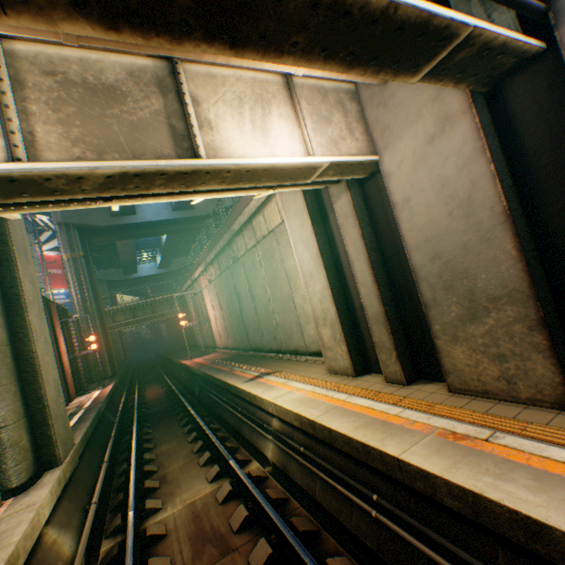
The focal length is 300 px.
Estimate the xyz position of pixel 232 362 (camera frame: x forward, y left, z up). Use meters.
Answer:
(14.50, 2.44, -3.95)

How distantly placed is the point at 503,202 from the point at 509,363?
2.16m

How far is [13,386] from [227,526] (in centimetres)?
525

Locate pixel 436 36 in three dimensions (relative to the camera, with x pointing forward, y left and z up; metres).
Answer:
(2.66, -1.38, 2.20)

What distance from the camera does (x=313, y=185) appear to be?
588 centimetres

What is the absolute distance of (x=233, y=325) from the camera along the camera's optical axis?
58.6ft

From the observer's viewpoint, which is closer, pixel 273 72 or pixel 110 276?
pixel 273 72

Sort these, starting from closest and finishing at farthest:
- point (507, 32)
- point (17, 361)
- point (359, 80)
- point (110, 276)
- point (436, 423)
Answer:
point (507, 32) → point (436, 423) → point (359, 80) → point (17, 361) → point (110, 276)

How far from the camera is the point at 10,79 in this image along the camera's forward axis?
124 inches

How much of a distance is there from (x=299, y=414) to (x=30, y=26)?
6.13 meters

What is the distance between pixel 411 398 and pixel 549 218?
3291mm

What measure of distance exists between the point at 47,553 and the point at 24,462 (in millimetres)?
2075

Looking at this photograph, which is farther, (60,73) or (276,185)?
(276,185)

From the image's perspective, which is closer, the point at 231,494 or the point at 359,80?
the point at 359,80

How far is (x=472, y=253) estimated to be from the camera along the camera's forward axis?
13.6 feet

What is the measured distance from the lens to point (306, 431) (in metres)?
5.91

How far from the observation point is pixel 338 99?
17.2 ft

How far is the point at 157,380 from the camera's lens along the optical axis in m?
24.6

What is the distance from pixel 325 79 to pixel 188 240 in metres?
44.8

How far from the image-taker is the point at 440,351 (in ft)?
16.2

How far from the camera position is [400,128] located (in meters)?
4.71

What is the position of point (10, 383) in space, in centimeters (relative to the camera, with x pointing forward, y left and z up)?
(618, 568, -211)

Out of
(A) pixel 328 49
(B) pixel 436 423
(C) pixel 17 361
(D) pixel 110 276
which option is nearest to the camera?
(A) pixel 328 49
